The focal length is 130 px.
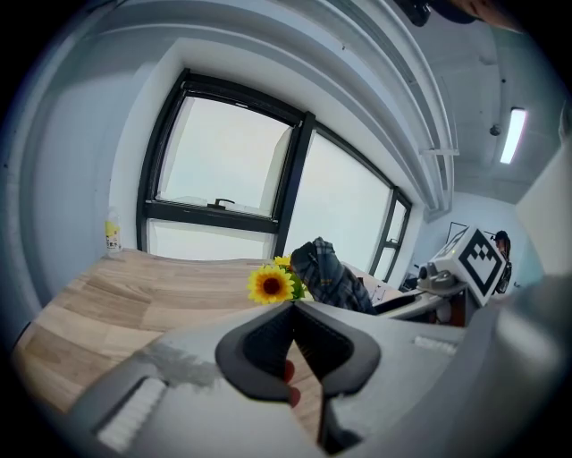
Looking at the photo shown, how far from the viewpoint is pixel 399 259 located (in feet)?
6.540

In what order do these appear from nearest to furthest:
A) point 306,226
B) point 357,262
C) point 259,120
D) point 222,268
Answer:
point 222,268, point 259,120, point 306,226, point 357,262

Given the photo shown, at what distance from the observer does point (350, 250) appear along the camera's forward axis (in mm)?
1427

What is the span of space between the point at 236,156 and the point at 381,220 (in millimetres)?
1829

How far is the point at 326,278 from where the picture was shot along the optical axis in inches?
5.90

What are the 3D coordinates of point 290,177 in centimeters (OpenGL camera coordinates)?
(2.2, 35.5, -86.9)

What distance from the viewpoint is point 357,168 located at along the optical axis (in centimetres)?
121.4

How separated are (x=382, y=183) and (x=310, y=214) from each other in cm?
121.1

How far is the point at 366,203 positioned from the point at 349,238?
45.6 cm

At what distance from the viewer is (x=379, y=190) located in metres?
1.461

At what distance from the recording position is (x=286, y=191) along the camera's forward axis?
894 millimetres

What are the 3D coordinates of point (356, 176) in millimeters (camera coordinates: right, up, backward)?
(694, 545, -1228)

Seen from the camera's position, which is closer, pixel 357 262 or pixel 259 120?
pixel 259 120

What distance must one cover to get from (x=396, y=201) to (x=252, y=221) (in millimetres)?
1935

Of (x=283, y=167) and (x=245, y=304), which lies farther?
(x=283, y=167)

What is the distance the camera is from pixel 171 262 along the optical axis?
16.87 inches

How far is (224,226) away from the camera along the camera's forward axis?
0.800 m
